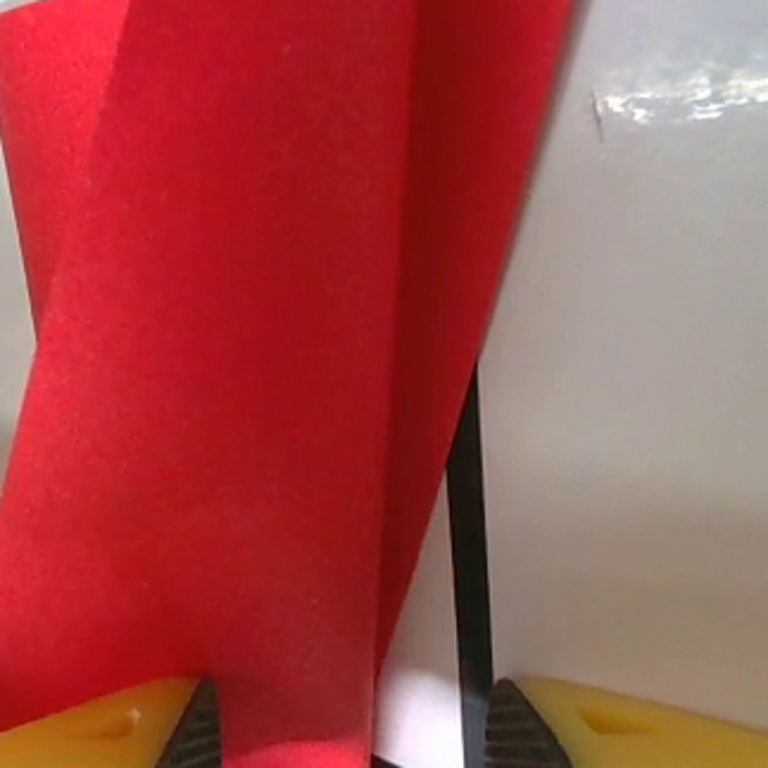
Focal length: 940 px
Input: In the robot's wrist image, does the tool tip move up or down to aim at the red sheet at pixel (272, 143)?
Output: up
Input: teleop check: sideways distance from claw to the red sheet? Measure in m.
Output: 0.007 meters left
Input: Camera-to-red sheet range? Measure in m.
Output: 0.067 meters
